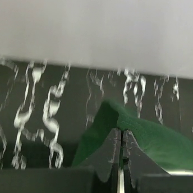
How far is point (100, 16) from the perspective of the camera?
0.875ft

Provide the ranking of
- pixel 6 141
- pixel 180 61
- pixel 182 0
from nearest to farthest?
pixel 182 0 → pixel 6 141 → pixel 180 61

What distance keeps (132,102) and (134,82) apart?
38 millimetres

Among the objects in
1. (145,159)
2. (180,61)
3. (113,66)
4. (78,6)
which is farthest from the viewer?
(113,66)

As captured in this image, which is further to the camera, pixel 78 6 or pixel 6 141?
pixel 6 141

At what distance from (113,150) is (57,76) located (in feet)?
0.923

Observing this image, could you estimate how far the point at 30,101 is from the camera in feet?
1.150

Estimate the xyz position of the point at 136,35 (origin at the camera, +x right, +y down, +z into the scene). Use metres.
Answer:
(0.055, -0.083, 0.295)

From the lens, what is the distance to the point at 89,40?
31.4 cm

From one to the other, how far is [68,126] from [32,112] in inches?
2.24

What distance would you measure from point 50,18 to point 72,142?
0.572ft

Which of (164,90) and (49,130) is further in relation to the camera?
(164,90)

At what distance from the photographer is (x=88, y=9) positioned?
25.8 cm

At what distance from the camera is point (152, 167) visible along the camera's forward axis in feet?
0.273

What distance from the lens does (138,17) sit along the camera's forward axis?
0.861 ft

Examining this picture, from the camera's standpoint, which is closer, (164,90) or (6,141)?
(6,141)

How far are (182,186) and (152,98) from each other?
1.166 feet

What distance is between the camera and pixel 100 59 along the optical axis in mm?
361

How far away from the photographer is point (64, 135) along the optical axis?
337 millimetres

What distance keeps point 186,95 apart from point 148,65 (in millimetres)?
94

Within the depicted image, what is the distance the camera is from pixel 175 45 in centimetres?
31.2

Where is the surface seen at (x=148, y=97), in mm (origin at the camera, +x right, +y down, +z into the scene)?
(91, 2, 375)

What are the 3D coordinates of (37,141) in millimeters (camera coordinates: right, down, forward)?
(-85, 66, 330)
